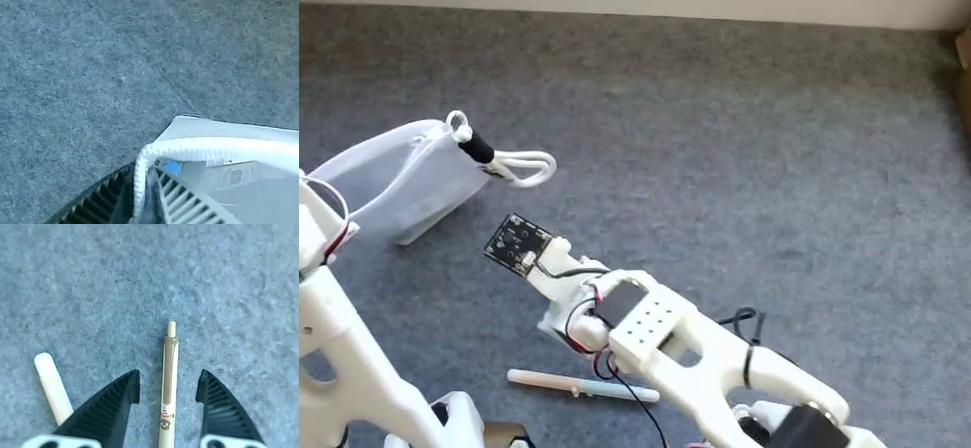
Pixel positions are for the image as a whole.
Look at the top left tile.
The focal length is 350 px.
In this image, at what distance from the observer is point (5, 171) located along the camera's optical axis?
29.1cm

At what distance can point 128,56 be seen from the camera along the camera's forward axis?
0.335 meters

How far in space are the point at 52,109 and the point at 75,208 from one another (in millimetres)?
219

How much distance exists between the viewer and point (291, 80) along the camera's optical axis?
13.70 inches

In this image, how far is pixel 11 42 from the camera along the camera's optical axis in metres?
0.324

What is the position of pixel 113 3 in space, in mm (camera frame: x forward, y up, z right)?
(349, 107, -35)

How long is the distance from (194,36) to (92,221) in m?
0.278

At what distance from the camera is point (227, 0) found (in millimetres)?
366

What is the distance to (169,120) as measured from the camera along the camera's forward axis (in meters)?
0.321

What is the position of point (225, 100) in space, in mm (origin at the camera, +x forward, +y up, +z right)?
(334, 11, 73)

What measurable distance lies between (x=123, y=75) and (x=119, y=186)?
21.9 centimetres

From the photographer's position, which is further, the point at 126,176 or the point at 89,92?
the point at 89,92

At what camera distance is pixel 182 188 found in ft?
0.383

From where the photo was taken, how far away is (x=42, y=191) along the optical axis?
11.42 inches

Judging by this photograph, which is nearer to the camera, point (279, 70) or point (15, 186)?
point (15, 186)

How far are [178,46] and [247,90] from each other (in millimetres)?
80

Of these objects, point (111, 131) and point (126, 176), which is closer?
point (126, 176)

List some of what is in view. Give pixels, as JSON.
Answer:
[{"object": "pouch", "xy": [274, 198]}]
